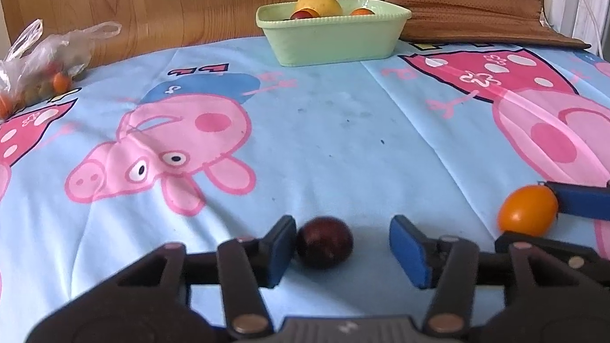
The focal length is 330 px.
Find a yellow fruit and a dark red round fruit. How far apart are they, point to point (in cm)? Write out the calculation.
Yellow fruit: pixel (321, 2), depth: about 39.6 cm
Dark red round fruit: pixel (323, 244), depth: about 13.8 cm
Gap across the image: about 22.7 cm
Depth gap = 39.6 - 13.8 = 25.8 cm
Total distance = sqrt(gap across the image^2 + depth gap^2) = sqrt(22.7^2 + 25.8^2) = 34.4 cm
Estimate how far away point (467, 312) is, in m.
0.061
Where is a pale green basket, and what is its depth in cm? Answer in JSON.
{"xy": [340, 38], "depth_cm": 33.5}
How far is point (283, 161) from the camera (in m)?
0.211
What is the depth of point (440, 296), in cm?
6.9
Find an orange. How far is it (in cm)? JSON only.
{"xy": [529, 211], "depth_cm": 14.5}
